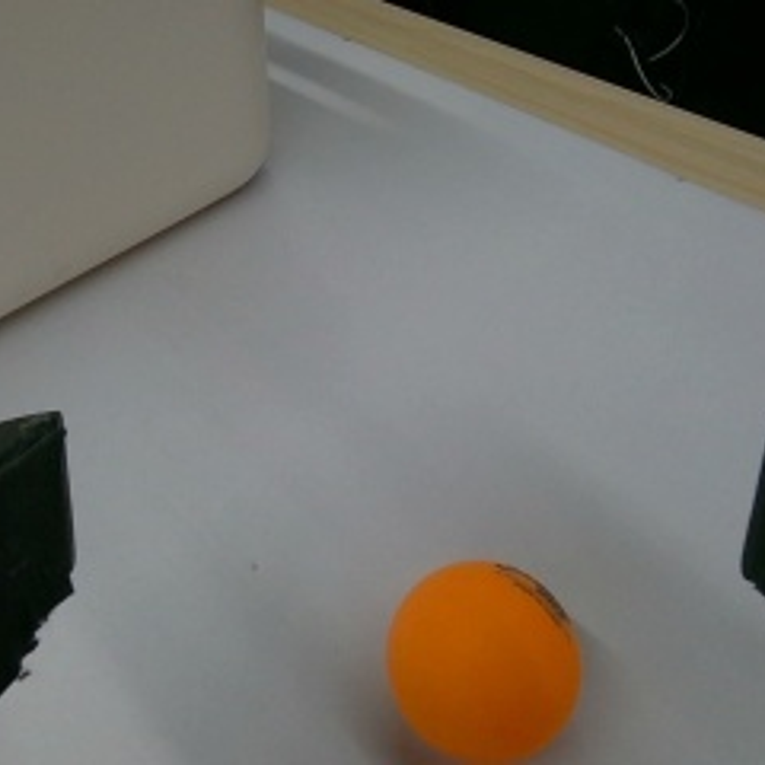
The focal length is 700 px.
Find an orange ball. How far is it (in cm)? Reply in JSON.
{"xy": [486, 658], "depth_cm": 13.2}
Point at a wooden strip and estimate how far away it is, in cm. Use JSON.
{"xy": [683, 151], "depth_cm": 33.8}
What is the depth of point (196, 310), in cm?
24.7
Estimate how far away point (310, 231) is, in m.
0.28
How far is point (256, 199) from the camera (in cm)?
29.0
